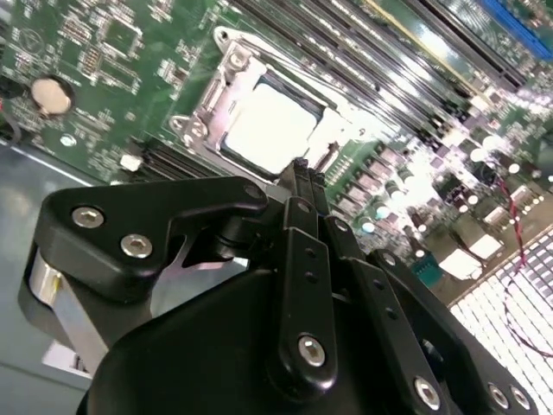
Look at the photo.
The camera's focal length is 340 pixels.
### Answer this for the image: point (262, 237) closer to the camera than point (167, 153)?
Yes

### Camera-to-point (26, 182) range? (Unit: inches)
7.6 inches

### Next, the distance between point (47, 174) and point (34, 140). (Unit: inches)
1.0 inches

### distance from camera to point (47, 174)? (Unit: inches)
8.1 inches

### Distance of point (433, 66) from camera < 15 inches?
Yes

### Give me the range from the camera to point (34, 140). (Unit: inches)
8.2 inches

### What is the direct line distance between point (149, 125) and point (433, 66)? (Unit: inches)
6.4 inches

